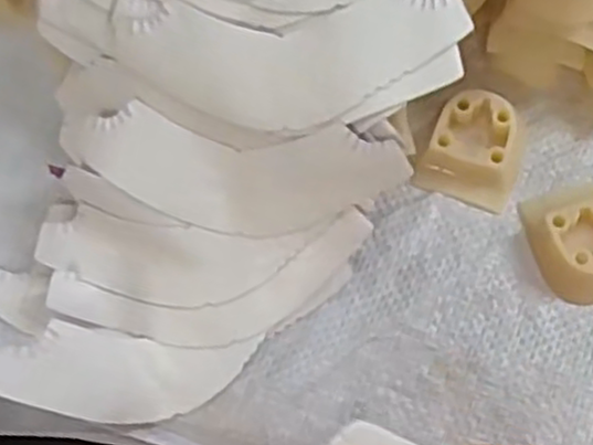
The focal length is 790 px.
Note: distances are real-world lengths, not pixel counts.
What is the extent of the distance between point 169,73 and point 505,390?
160mm

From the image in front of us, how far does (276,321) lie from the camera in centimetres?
28.9

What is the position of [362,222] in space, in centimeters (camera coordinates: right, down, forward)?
(2.3, 0.0, 27.2)

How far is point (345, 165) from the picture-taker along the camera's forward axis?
0.258m

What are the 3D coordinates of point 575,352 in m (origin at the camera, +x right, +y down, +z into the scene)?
(0.102, 0.048, 0.277)

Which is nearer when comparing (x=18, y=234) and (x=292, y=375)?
(x=292, y=375)

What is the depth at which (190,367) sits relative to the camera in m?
0.291

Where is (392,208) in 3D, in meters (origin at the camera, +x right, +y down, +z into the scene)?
(0.038, -0.006, 0.308)

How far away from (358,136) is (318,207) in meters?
0.031

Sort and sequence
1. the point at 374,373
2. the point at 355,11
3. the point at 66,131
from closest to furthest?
the point at 355,11, the point at 374,373, the point at 66,131

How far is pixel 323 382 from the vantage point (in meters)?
0.286

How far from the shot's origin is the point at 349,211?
0.889 ft

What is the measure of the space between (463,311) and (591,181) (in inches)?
2.92

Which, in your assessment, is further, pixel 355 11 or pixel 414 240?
pixel 414 240

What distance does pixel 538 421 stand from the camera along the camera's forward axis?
0.886ft

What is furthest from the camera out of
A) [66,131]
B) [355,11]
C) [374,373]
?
[66,131]

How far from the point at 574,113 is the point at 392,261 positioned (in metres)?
0.098

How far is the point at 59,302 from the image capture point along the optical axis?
29.7 centimetres

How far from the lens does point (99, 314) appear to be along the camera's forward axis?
0.983ft

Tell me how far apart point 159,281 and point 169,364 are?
31 millimetres

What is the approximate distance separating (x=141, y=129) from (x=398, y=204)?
0.322ft

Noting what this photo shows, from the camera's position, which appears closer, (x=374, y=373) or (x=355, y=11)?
(x=355, y=11)

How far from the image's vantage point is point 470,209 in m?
0.304
